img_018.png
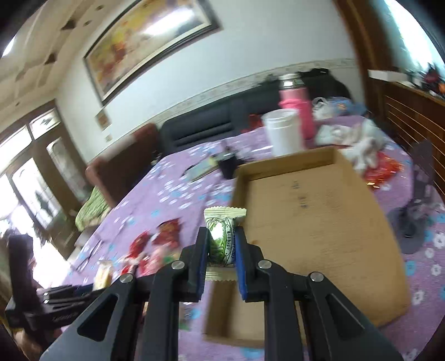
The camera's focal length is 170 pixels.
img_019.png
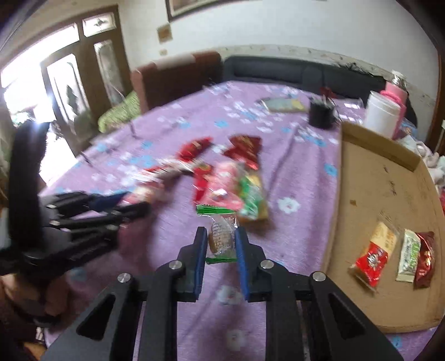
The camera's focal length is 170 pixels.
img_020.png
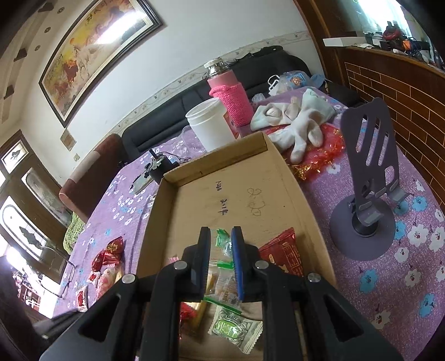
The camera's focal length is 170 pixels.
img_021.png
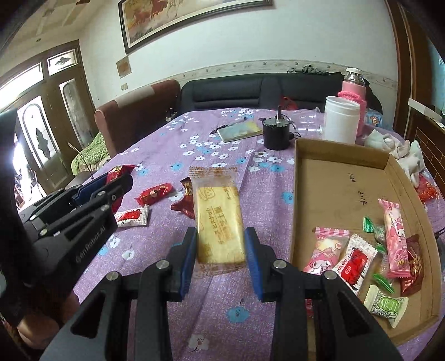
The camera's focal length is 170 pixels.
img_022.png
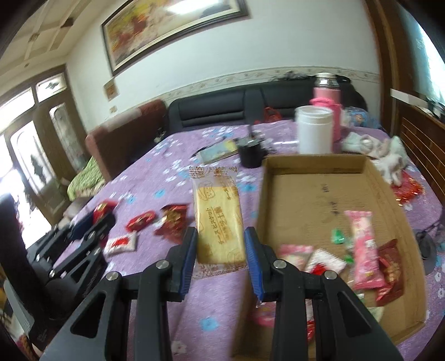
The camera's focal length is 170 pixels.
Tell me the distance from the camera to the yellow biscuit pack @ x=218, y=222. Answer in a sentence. The depth at the yellow biscuit pack @ x=218, y=222 is 4.9 in.
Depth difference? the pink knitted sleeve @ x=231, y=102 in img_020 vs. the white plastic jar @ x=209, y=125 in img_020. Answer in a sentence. The depth gap between the white plastic jar @ x=209, y=125 in img_020 and the farther pink knitted sleeve @ x=231, y=102 in img_020 is 2.0 in.
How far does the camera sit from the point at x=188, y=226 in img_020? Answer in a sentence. The range from the camera to the point at x=188, y=226 in img_020 is 9.7 in.
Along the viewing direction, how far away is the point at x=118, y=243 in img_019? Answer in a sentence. Seen from the camera, the point at x=118, y=243 in img_019 lies at a depth of 4.2 in.
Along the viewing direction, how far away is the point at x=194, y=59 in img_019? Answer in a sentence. The z-distance from the camera to the point at x=194, y=59 in img_019 is 49.9 in.
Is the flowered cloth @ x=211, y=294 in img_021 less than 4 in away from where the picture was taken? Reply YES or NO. NO.
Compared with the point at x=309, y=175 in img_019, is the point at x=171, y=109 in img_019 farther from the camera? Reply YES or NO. YES.
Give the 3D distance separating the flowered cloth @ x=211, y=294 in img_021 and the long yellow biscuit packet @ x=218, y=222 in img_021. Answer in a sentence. A string stretched from the flowered cloth @ x=211, y=294 in img_021 to the long yellow biscuit packet @ x=218, y=222 in img_021 would measure 3.2 in.
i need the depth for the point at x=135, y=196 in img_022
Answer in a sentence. The point at x=135, y=196 in img_022 sits 14.9 in from the camera.
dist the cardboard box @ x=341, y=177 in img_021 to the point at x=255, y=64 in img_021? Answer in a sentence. The segment joining the cardboard box @ x=341, y=177 in img_021 and the point at x=255, y=64 in img_021 has a length of 59.7 in.
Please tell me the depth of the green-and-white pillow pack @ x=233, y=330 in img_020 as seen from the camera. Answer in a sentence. The estimated depth of the green-and-white pillow pack @ x=233, y=330 in img_020 from the camera is 4.1 in.
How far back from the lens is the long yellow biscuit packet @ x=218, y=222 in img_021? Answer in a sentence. From the lens, the long yellow biscuit packet @ x=218, y=222 in img_021 is about 4.9 in away.
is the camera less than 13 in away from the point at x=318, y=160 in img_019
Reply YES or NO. YES.
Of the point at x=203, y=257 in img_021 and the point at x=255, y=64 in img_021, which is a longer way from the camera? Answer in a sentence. Checking the point at x=203, y=257 in img_021 against the point at x=255, y=64 in img_021, the farther from the camera turns out to be the point at x=255, y=64 in img_021.
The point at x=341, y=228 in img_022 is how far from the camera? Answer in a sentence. The estimated depth of the point at x=341, y=228 in img_022 from the camera is 7.2 in.
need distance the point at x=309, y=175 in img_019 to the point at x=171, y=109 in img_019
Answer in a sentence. The estimated distance from the point at x=171, y=109 in img_019 to the point at x=309, y=175 in img_019 is 15.9 in.
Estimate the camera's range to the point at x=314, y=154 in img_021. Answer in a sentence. The camera is separated from the point at x=314, y=154 in img_021 by 10.5 in.
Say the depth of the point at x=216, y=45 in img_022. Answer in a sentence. The point at x=216, y=45 in img_022 sits 47.3 in from the camera.
